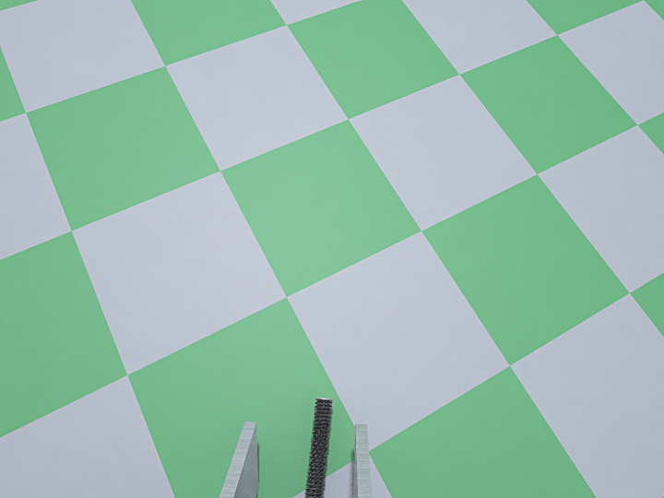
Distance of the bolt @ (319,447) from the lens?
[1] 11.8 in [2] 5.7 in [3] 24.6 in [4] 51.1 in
2
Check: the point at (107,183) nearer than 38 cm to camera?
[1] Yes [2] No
1
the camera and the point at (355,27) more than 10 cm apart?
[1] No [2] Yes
2
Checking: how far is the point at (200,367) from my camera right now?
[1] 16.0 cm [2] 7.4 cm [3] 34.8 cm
1
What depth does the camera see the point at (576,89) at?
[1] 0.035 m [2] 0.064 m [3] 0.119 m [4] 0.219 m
4
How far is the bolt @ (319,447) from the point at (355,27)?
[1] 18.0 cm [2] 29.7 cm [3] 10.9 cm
1
